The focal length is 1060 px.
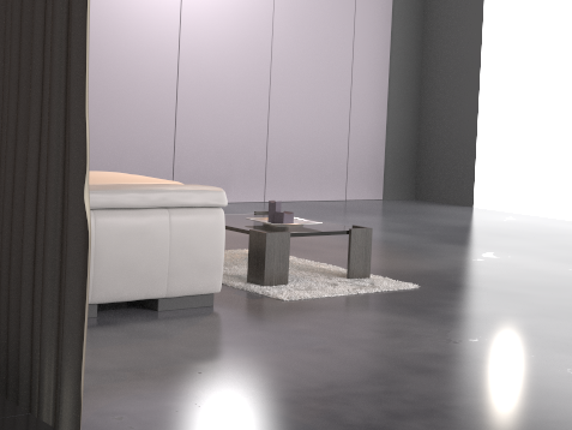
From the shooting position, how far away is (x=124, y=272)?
14.9 feet

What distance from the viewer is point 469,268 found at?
250 inches

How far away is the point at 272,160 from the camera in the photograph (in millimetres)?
10134

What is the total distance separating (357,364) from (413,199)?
293 inches

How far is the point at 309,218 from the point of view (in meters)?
8.88

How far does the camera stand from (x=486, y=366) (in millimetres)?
3881

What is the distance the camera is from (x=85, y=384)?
347 cm

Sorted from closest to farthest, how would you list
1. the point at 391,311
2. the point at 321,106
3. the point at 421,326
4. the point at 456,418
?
1. the point at 456,418
2. the point at 421,326
3. the point at 391,311
4. the point at 321,106

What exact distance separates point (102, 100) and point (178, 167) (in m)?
0.94

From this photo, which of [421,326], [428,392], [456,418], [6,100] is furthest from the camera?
[421,326]

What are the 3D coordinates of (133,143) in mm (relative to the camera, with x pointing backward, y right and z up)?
(-9247, -1303, 618)

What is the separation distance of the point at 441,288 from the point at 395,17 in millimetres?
5856

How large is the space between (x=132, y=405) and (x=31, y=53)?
125 centimetres

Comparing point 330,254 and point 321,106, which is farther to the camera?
point 321,106

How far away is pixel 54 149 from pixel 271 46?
306 inches

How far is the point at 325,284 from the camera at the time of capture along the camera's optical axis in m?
5.48

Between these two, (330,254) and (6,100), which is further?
(330,254)

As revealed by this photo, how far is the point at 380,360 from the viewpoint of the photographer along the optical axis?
12.9ft

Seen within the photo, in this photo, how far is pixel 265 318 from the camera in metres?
4.62

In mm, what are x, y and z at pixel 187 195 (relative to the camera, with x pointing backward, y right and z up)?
(-4679, -425, 89)

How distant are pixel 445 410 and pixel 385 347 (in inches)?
33.4

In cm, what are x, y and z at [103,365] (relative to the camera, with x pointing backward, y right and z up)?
(-372, -61, -51)

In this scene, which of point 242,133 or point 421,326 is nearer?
point 421,326
